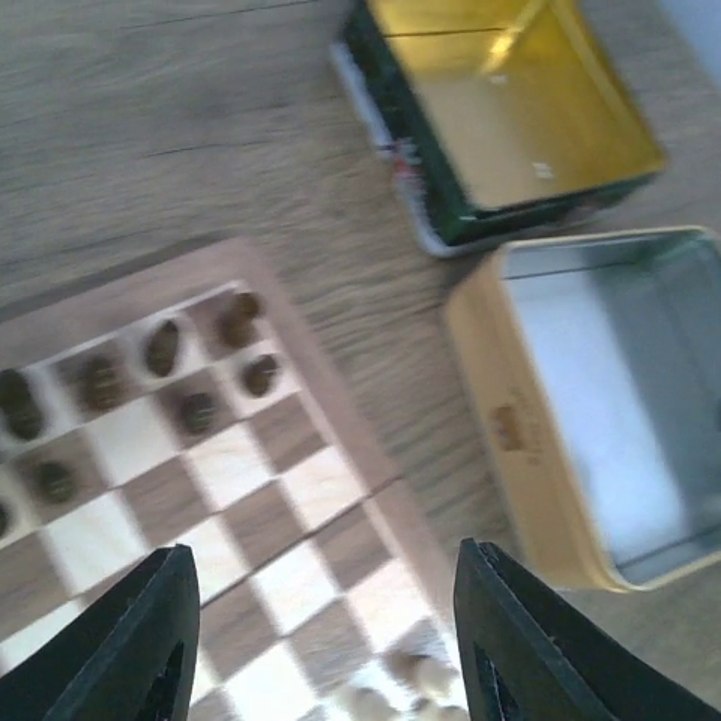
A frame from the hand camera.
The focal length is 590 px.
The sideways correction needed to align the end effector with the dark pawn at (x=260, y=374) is 28 millimeters left.
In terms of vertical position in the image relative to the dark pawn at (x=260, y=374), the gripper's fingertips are further down.
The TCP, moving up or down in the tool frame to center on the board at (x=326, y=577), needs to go 120 millimeters down.
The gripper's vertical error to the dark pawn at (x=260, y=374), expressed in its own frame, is 40 millimeters down.
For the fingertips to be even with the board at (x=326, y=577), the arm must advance 122 millimeters.
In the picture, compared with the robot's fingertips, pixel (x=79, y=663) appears lower.
